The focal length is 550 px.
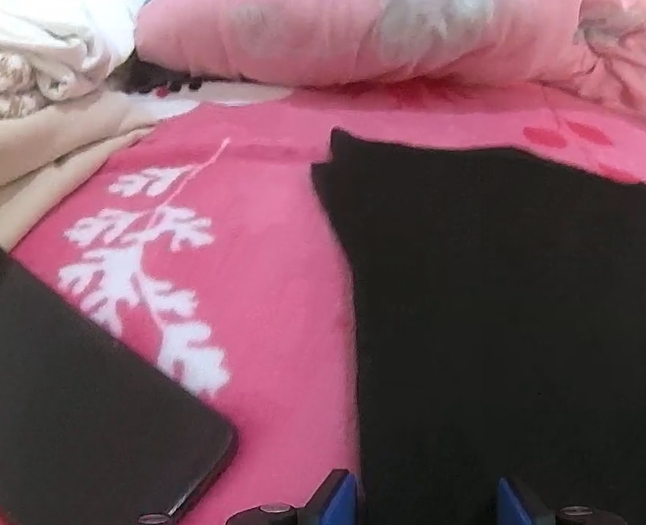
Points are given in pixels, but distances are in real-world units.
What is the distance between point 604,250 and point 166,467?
25.2 centimetres

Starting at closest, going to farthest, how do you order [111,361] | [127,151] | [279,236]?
[111,361] < [279,236] < [127,151]

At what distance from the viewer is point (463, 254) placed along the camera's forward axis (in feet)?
0.852

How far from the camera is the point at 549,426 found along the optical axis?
0.590 ft

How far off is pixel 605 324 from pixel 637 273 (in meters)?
0.062

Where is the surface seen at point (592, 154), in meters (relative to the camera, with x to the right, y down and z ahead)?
(0.221, -0.098, 0.426)

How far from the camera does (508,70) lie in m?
0.460

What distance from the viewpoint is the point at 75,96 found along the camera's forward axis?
0.929 feet

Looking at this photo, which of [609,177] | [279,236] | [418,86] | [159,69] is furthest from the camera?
[418,86]

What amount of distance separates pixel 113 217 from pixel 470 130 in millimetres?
276

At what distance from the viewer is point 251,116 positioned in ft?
1.296

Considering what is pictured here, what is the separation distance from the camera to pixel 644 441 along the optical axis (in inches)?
6.88

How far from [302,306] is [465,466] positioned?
0.301 feet

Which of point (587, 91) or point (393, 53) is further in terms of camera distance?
point (587, 91)

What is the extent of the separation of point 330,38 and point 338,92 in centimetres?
6.2

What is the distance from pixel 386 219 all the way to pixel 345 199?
0.089ft

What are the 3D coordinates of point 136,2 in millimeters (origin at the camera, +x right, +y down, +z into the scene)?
(-163, -220, 414)

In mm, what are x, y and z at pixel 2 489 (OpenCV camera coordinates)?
(-101, 62, 139)

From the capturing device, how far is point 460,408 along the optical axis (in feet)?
0.597

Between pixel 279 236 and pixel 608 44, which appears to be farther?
pixel 608 44

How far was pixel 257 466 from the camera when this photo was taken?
164 mm

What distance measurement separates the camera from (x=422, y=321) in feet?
0.712

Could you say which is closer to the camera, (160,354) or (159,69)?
(160,354)
